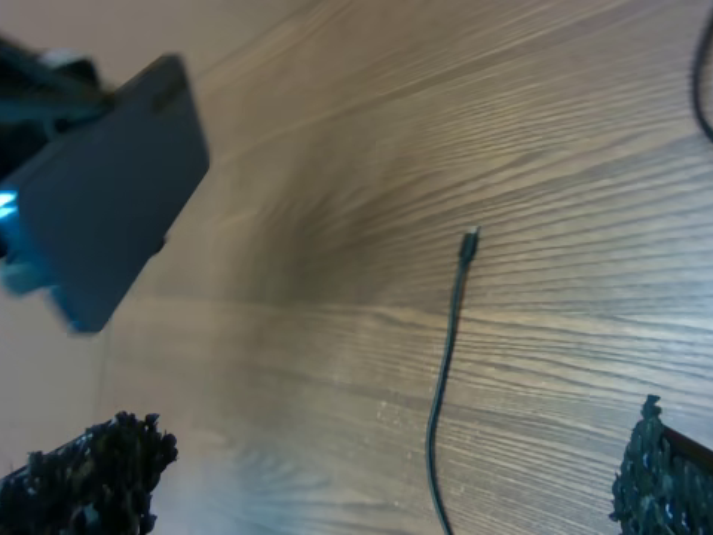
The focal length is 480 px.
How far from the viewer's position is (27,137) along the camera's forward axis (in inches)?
10.36

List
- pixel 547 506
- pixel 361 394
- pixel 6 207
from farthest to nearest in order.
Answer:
pixel 361 394 → pixel 547 506 → pixel 6 207

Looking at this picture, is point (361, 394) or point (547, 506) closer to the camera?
point (547, 506)

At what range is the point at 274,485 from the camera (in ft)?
1.694

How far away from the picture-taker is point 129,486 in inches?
3.46

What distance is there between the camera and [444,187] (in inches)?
16.12

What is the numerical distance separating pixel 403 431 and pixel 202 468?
34.2cm

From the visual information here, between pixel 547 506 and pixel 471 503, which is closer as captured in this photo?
pixel 547 506

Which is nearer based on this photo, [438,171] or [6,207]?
[6,207]

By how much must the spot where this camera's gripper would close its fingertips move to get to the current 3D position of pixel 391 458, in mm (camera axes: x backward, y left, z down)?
(-314, -23, 128)

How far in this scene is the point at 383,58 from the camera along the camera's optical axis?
1.614 feet

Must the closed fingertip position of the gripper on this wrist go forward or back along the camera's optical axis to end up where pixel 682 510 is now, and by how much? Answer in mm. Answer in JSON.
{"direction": "back", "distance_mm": 20}

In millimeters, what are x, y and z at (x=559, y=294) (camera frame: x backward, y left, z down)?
(-322, -140, 19)

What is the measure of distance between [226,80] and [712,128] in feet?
2.166

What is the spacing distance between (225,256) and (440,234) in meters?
0.358

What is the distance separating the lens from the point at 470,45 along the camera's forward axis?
0.413m

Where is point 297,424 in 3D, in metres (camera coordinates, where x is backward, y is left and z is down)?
(-0.503, 0.059, 0.161)

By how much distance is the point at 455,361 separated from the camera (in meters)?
0.376

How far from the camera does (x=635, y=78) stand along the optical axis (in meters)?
0.305

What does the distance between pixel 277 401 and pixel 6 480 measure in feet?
1.577

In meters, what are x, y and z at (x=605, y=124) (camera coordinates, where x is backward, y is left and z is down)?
(-0.316, -0.171, -0.098)

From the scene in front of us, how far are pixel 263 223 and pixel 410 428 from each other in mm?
323

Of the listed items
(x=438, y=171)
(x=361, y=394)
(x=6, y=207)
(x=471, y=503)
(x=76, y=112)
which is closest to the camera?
(x=6, y=207)

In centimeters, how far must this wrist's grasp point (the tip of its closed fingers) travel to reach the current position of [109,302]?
18.0

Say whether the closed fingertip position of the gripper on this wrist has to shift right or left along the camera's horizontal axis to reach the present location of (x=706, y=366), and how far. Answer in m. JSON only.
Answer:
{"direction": "right", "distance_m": 0.190}

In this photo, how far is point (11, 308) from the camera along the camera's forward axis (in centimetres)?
84.6

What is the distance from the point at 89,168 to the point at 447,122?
29.5 centimetres
